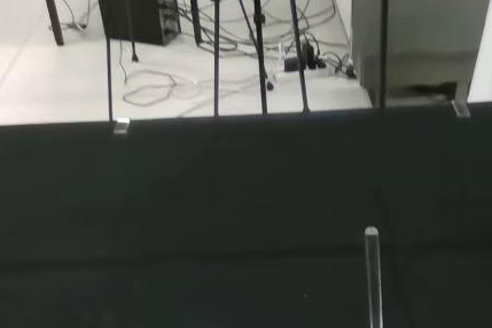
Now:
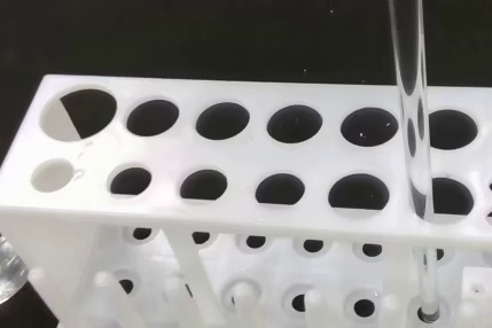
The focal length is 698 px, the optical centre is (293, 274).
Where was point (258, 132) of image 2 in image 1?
out of view
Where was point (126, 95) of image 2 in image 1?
out of view
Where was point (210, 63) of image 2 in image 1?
[242, 321]
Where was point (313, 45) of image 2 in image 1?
[302, 311]
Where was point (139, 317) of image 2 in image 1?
out of view
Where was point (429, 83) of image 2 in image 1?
out of view
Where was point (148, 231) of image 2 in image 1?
out of view
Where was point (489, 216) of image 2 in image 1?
out of view
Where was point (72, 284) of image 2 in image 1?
out of view
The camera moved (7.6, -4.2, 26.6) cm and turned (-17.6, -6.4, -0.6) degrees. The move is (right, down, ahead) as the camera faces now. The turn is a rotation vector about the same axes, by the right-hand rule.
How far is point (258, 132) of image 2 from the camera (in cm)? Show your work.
In image 1: out of view, so can't triangulate
Estimated depth: about 26.3 cm
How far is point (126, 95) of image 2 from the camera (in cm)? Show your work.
In image 1: out of view, so can't triangulate
Estimated depth: about 28.1 cm
